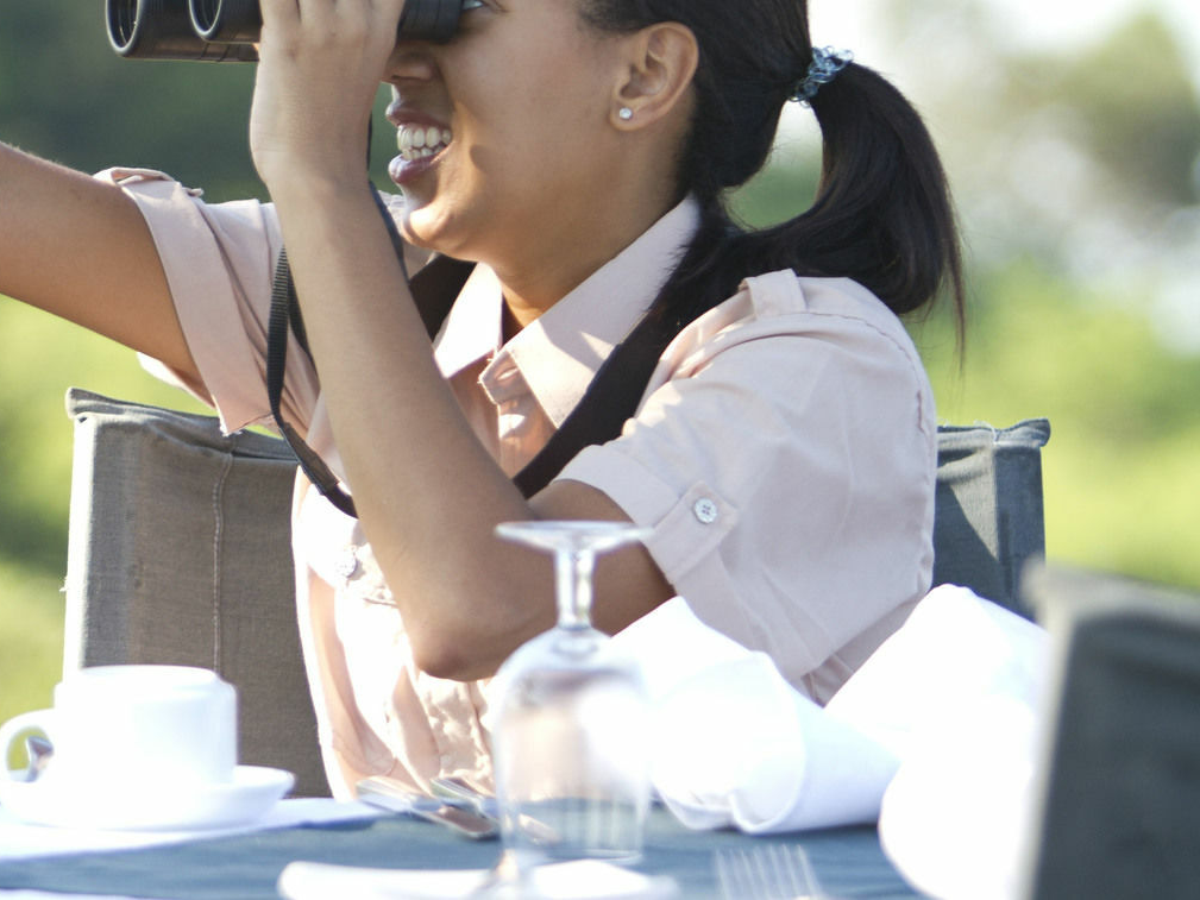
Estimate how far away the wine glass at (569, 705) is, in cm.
562.3
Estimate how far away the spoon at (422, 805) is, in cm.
578.3
